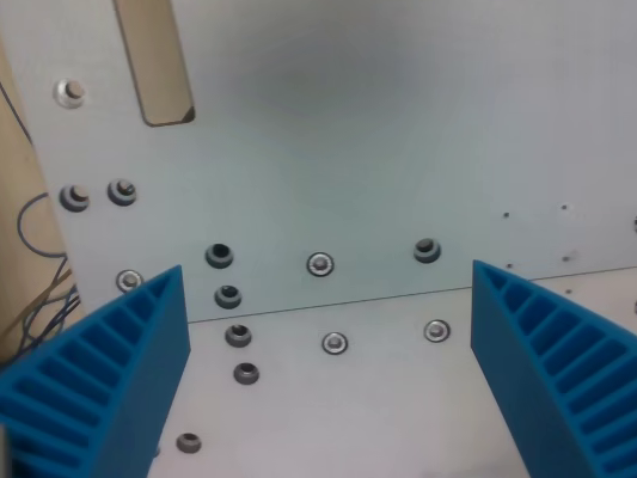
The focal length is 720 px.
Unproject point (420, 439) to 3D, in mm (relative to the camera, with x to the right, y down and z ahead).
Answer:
(73, 144, 523)

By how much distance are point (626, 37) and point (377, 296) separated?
21.7cm

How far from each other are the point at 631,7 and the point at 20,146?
1212 mm

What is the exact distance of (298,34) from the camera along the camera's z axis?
1.360 feet

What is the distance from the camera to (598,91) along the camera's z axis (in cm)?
43.1

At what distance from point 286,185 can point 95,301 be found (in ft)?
0.492

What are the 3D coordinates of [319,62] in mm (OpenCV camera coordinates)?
(1, -103, 421)

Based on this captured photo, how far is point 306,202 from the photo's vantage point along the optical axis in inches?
17.87

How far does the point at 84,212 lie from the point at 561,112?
0.299 m

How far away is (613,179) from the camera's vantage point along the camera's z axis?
1.484ft

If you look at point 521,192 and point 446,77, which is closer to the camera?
point 446,77

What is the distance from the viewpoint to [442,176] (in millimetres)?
449

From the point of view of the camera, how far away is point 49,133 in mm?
436

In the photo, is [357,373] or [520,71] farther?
[357,373]

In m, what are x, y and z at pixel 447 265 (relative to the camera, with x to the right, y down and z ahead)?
(0.084, 0.018, 0.472)

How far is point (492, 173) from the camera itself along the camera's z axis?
0.449 meters

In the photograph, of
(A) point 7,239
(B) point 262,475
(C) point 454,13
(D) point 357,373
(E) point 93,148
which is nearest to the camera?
(C) point 454,13

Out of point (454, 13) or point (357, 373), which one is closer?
point (454, 13)

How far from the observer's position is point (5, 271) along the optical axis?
1473 millimetres

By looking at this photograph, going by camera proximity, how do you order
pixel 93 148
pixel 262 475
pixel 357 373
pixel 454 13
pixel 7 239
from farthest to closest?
pixel 7 239, pixel 262 475, pixel 357 373, pixel 93 148, pixel 454 13

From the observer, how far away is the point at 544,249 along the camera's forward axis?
1.539ft

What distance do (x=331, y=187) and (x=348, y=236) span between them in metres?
0.035

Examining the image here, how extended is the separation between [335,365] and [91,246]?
0.180 meters
